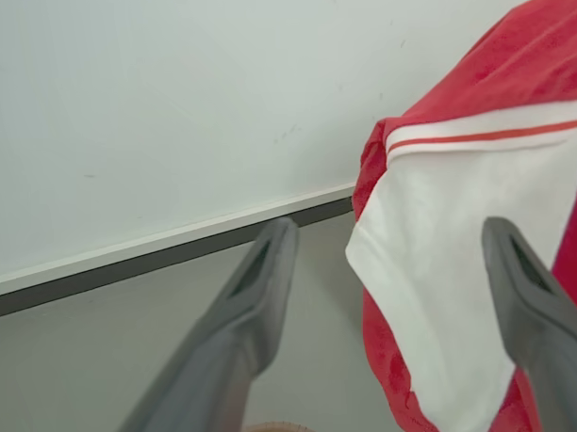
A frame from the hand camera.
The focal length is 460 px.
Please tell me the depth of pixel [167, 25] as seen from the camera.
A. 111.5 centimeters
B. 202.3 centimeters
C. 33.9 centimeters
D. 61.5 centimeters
D
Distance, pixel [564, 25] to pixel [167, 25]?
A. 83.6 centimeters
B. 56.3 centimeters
B
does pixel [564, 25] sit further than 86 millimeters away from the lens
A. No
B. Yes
B
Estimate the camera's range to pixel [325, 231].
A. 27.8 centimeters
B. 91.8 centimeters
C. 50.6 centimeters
B
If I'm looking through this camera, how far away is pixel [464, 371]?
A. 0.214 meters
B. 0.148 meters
B
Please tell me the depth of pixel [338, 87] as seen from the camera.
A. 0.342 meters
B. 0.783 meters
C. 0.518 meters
B
